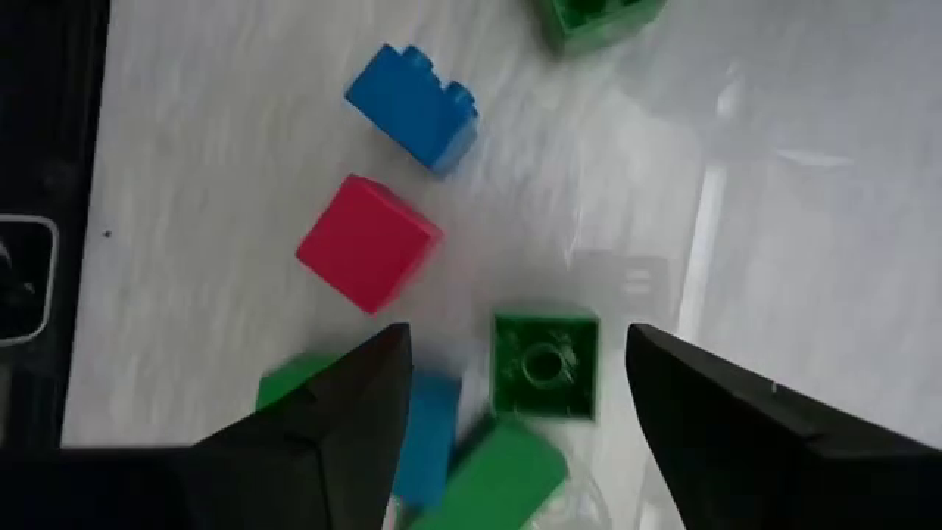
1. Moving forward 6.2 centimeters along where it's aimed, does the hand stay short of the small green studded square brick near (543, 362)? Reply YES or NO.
NO
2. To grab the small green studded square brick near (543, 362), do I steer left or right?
right
